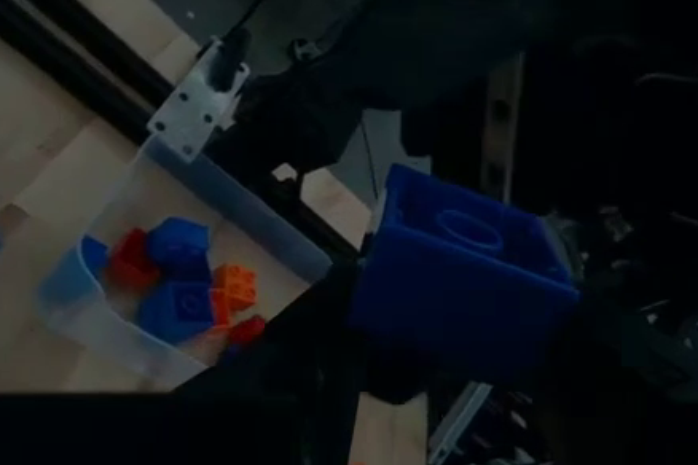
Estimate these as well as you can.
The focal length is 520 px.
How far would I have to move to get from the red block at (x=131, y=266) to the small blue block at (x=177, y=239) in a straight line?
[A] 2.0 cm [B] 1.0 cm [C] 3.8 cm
[C]
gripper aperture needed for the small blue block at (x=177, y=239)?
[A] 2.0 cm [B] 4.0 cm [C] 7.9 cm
[B]
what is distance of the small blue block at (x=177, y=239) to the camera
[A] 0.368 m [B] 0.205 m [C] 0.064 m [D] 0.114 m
[A]
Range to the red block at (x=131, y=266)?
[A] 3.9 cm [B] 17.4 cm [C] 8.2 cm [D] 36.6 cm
[D]
